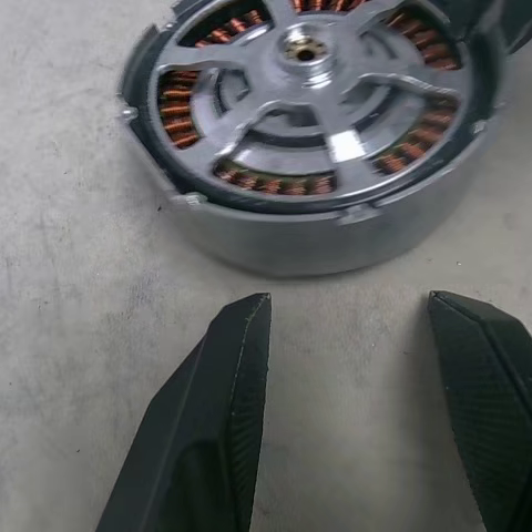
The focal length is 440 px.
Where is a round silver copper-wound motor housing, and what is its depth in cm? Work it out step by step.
Position in the image: (313, 132)
Endpoints: (134, 137), (488, 137)
Span in the image = 488 - 134 = 354 px
Actual span ≈ 7.9 cm
Depth = focal length × actual span / span in the image = 440 × 7.9 / 354 = 9.8 cm
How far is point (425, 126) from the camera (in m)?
0.095
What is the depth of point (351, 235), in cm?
9.0
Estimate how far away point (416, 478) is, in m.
0.085
